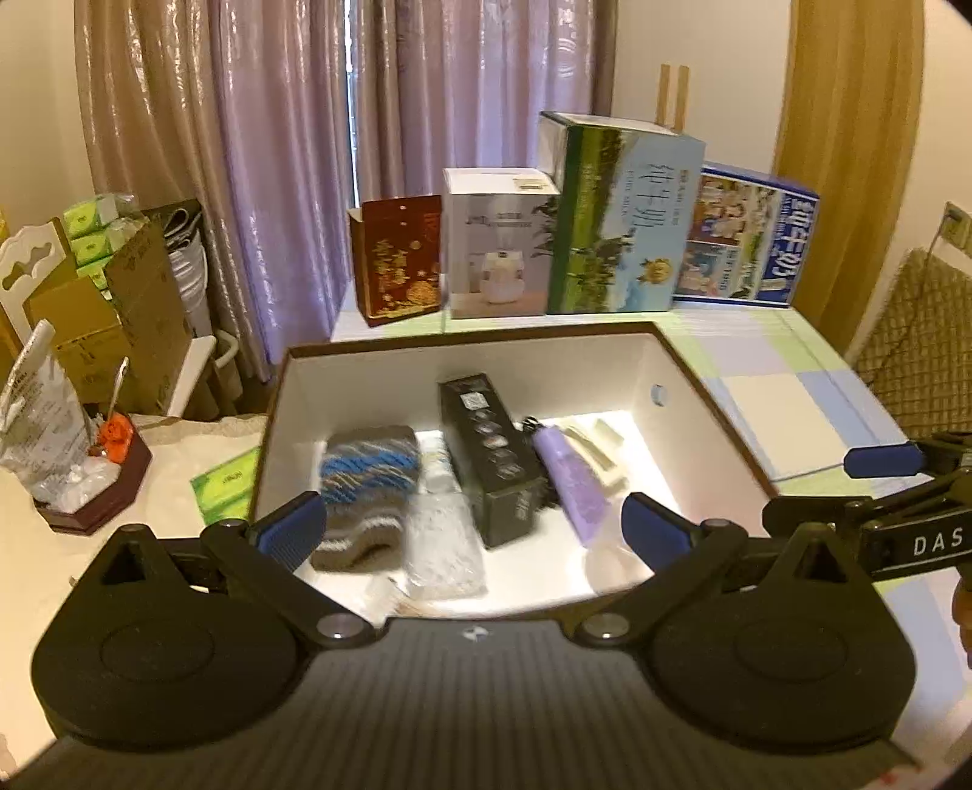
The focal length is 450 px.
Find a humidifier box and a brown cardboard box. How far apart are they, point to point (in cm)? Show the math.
Humidifier box: at (501, 212), depth: about 52.5 cm
Brown cardboard box: at (143, 324), depth: about 84.4 cm
Gap across the image: about 80.9 cm
Depth gap = 84.4 - 52.5 = 31.9 cm
Distance = sqrt(gap across the image^2 + depth gap^2) = sqrt(80.9^2 + 31.9^2) = 87.0 cm
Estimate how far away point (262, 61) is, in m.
1.007
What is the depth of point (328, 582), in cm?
32.1
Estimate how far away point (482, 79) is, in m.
1.146
